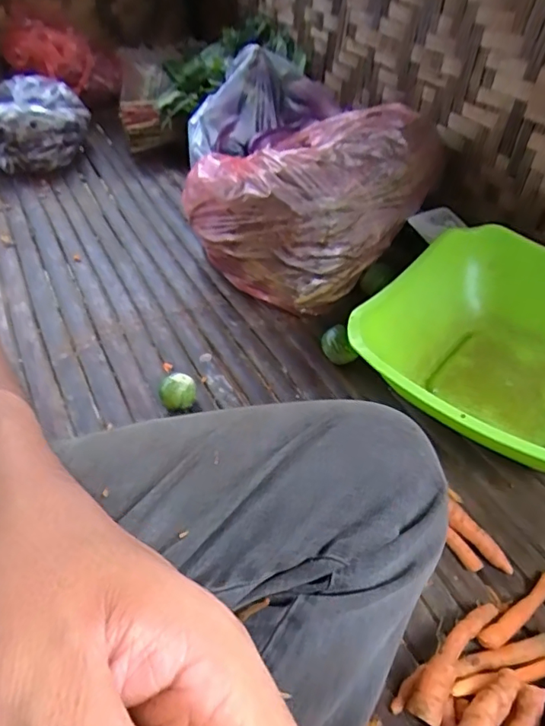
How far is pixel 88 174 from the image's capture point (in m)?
1.007

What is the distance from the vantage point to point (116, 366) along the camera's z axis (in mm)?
616

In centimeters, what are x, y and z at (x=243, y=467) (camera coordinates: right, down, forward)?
(-1.7, 6.2, 30.9)

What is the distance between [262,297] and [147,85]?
766 mm

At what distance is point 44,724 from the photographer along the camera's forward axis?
0.096 metres

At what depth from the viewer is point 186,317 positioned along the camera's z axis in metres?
0.670

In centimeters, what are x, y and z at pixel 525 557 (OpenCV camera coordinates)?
(21.0, 16.1, 43.6)

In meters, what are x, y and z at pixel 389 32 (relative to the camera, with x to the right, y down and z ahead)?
(0.179, -0.505, 0.803)

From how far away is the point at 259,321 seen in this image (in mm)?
661

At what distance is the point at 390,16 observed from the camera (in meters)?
0.818

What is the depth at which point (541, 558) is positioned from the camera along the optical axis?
0.435 m

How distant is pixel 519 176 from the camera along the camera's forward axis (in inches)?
26.93

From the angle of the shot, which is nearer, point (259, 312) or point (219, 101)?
point (259, 312)

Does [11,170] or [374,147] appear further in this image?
[11,170]

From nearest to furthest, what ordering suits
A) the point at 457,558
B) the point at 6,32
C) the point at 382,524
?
the point at 382,524
the point at 457,558
the point at 6,32

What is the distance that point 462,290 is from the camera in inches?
23.31

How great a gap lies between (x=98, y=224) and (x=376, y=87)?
496mm

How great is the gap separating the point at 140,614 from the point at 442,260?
1.770ft

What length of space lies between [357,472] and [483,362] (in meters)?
0.342

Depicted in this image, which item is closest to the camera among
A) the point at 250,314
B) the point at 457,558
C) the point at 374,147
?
the point at 457,558

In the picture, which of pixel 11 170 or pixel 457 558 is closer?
pixel 457 558

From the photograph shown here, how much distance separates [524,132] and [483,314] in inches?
9.38

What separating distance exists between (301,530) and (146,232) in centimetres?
65.9
